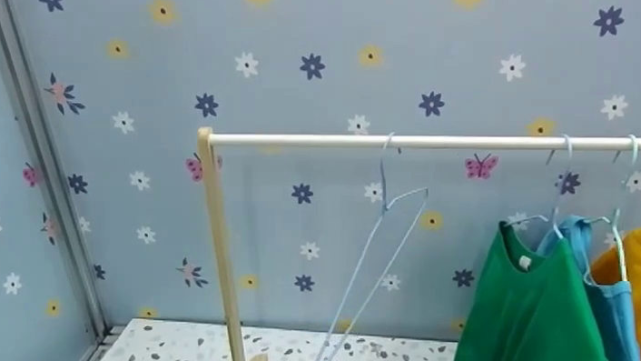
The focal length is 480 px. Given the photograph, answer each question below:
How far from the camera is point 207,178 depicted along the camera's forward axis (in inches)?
22.96

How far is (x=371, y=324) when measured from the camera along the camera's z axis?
0.90 metres

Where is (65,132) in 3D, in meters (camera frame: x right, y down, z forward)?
(-0.433, -0.079, 0.835)

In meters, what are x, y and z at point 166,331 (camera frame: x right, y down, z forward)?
(-0.308, 0.303, 0.930)

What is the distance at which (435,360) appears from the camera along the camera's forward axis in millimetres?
835

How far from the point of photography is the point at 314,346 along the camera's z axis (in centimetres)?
87.3

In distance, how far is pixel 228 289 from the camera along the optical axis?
0.64m

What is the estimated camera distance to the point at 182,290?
3.085 ft

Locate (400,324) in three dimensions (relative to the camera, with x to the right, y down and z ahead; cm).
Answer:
(15.4, 27.9, 89.2)

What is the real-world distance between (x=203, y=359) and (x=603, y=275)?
70.1 centimetres

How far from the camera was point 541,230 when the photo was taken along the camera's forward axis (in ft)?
2.63

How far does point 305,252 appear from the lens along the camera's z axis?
87.3 centimetres

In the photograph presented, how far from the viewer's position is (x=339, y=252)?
0.87 metres
